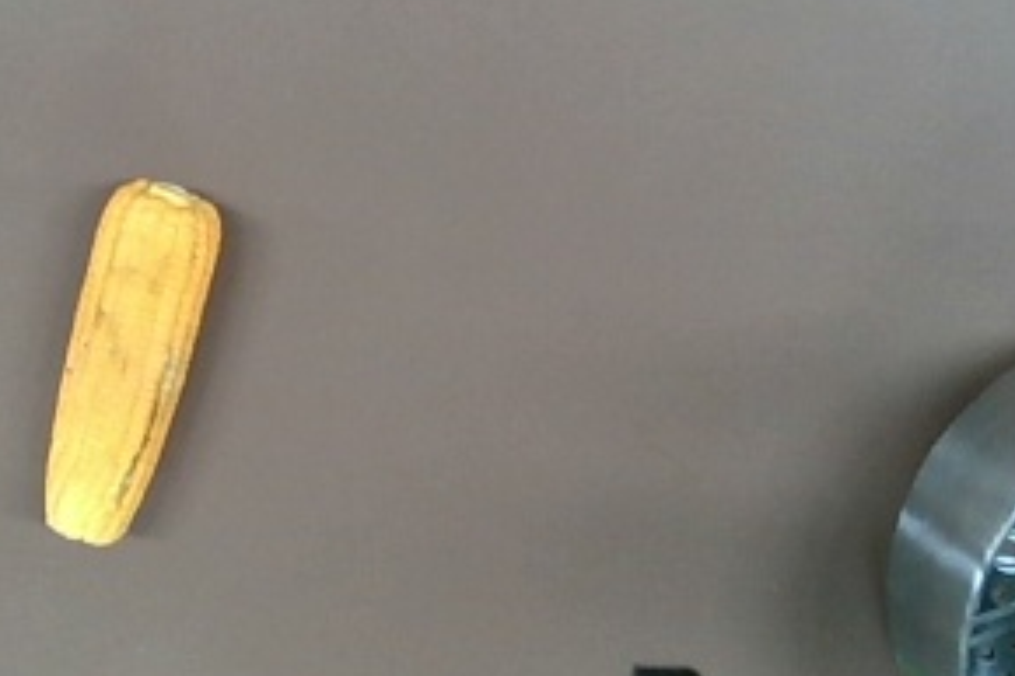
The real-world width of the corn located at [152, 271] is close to 0.046 m.
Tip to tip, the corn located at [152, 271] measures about 0.153 m.
